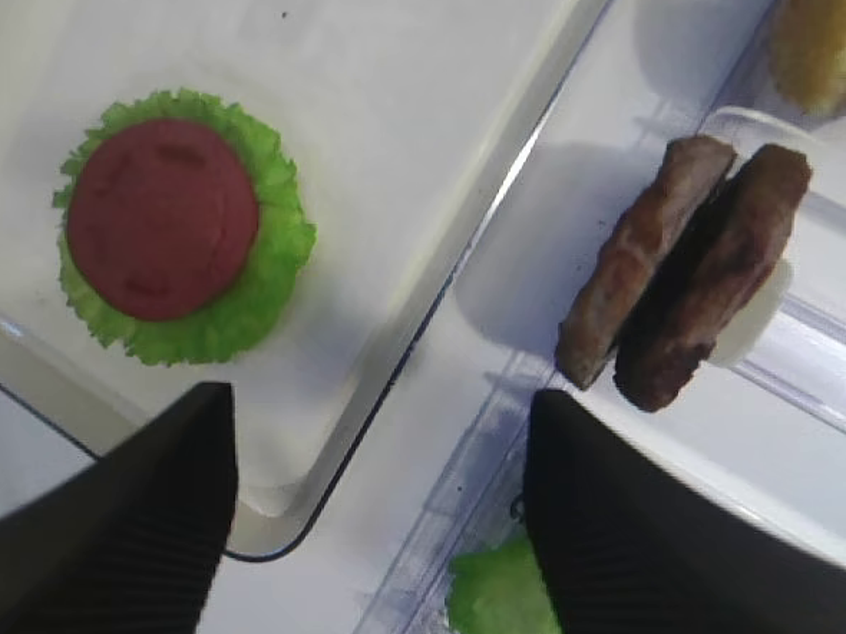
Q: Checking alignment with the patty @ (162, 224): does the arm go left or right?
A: Left, no doubt.
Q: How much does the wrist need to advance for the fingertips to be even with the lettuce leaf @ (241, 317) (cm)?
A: The lettuce leaf @ (241, 317) is 16.1 cm ahead.
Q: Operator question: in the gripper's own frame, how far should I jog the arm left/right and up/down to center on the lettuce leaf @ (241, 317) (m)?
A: Move 0.061 m left and 0.055 m down.
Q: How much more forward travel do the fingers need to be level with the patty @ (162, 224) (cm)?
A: Close to 17.6 cm.
